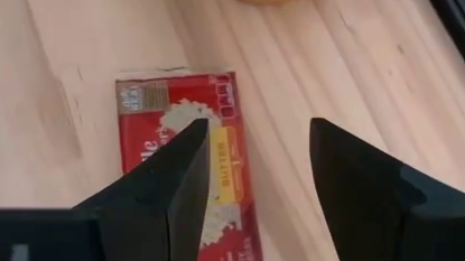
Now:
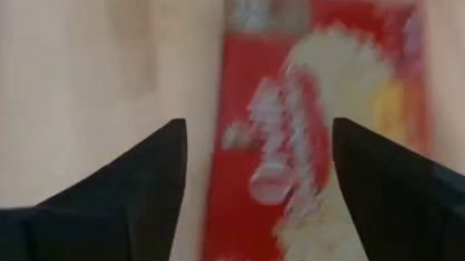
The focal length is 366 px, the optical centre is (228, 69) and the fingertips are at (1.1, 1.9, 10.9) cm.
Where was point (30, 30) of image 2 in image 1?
out of view
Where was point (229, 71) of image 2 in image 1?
[124, 139]
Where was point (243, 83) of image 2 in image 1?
[135, 146]
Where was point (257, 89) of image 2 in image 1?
[143, 148]
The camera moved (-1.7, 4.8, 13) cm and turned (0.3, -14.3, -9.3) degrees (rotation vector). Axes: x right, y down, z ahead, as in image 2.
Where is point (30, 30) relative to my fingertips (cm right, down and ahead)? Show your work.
Same point in image 1: out of view, so can't triangulate
Depth ≈ 19.7 cm
Right of the camera = (x − centre x) × depth ÷ focal length = (30 − 228) × 19.7 ÷ 366 = -10.7 cm
Down from the camera = (y − centre y) × depth ÷ focal length = (30 − 69) × 19.7 ÷ 366 = -2.1 cm
From the fingertips = (right, down, depth) − fingertips = (-10.7, -2.1, 19.7) − (1.1, 1.9, 10.9) = (-11.8, -4.0, 8.8) cm
Between the fingers? no
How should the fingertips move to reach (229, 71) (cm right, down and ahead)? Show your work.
Same point in image 1: (124, 139)
Lens distortion: small
With the camera's turn undone = (124, 139) rotated by (-0.3, 14.3, 9.3) degrees = (208, 128)
Parallax in y = 128 − 71 = 57 px
Pixels from centre = 128 − 69 = 59 px
Depth = (focal length × move down − pixels from centre × move ahead) ÷ parallax = (366 × 4.8 − 59 × 13) ÷ 57 = (1756.8 − 767) ÷ 57 = 989.8 ÷ 57 = 17.4 cm
Right of the camera = (x − centre x) × depth ÷ focal length = (229 − 228) × 17.4 ÷ 366 = 0.0 cm
Down from the camera = (y − centre y) × depth ÷ focal length = (71 − 69) × 17.4 ÷ 366 = 0.1 cm
From the fingertips = (right, down, depth) − fingertips = (0.0, 0.1, 17.4) − (1.1, 1.9, 10.9) = (-1.1, -1.8, 6.5) cm
Between the fingers? no
